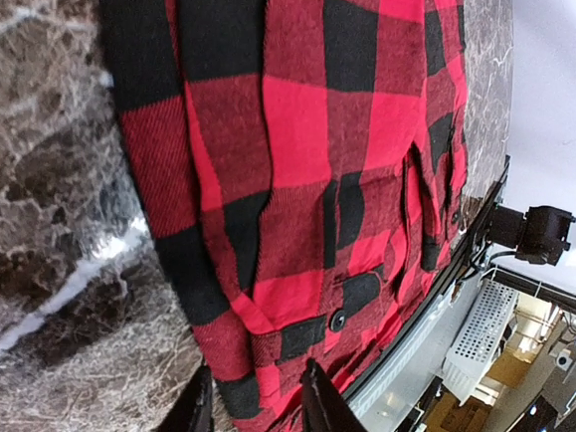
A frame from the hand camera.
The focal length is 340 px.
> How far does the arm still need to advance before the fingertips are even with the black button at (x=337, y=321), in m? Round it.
It's 0.06 m.
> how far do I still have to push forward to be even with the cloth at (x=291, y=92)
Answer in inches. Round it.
Roughly 2 in.
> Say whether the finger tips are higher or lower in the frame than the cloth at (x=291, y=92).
The finger tips are lower in the frame.
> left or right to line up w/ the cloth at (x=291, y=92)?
Hmm, right.
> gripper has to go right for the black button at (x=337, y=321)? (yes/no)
yes
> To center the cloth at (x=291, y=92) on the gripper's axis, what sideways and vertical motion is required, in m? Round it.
To center the cloth at (x=291, y=92) on the tool axis, the gripper moves 0.01 m to the right and 0.07 m up.
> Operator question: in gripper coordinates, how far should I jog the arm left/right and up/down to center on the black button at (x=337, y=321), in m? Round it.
Go 0.04 m to the right and 0.03 m down.
